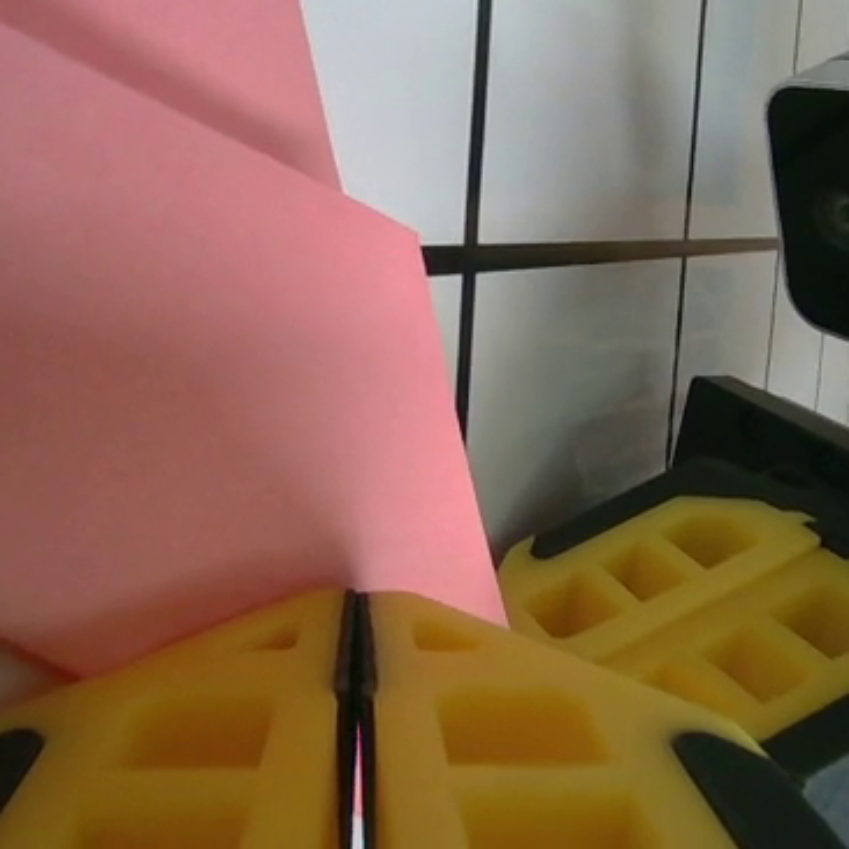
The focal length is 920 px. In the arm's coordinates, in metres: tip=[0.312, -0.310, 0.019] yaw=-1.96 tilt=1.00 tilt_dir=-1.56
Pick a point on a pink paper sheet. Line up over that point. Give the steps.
Pink paper sheet: pixel (47, 356)
Spot straight below the gripper: (279, 605)
Error right in the picture ≈ -0.033 m
Error up in the picture ≈ 0.033 m
Picture right, in the arm's axes = (cos(yaw), sin(yaw)) = (cos(-1.96), sin(-1.96)) = (-0.379, -0.925)
Picture up, in the arm's axes = (-sin(yaw), cos(yaw)) = (0.925, -0.379)
Move = error right × picture right + error up × picture up = -0.033 × (-0.379, -0.925) + 0.033 × (0.925, -0.379) = (0.043, 0.018) m
New position = tip + move = (0.312, -0.310) + (0.043, 0.018) = (0.355, -0.292) m
Length of the move = √(0.043² + 0.018²) = 0.047 m
Lined up already (within 0.02 m)? 0.047 ≥ 0.02, so no
